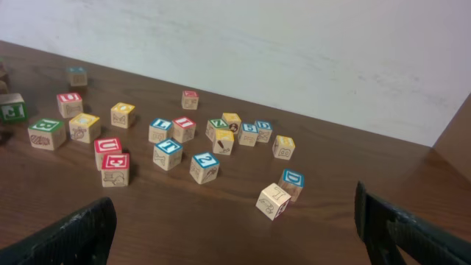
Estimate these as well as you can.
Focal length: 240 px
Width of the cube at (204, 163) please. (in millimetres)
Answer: approx. 40 mm
